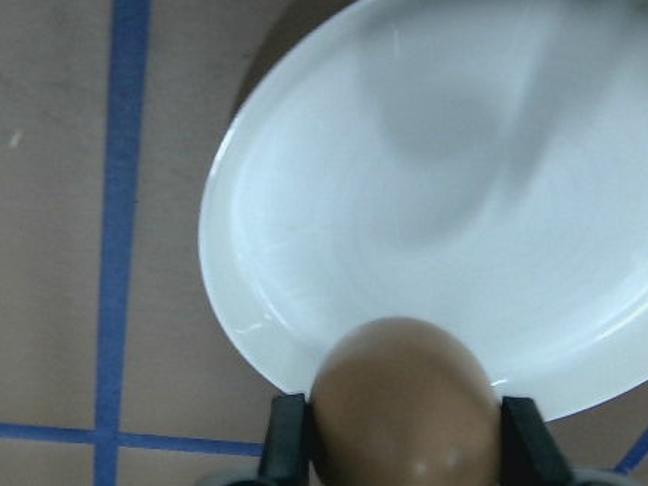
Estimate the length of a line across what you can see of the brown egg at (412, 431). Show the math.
Real span: about 3.6 cm
Edge pixels: (319, 437), (498, 426)
Apparent span = sqrt((498 - 319)^2 + (437 - 426)^2) = 179 px
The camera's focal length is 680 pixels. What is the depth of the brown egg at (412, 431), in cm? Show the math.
Depth = focal length * real span / apparent span = 680 * 3.6 / 179 = 13.7 cm
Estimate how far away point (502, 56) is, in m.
0.19
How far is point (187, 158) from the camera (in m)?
0.21
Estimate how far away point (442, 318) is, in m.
0.25
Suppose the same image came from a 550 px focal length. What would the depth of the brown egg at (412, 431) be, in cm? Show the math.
Depth = focal length * real span / apparent span = 550 * 3.6 / 179 = 11.1 cm
